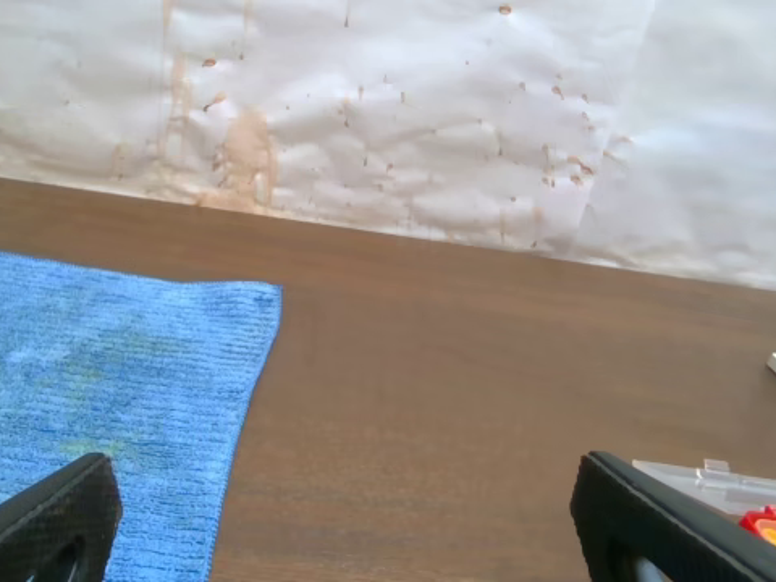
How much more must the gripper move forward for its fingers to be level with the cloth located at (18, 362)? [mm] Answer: 198
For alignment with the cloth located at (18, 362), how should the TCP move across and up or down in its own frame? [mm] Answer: left 218, then down 118
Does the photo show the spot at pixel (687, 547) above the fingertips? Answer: no
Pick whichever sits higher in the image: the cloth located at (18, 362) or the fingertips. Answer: the cloth located at (18, 362)
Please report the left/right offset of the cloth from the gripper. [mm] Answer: left 218
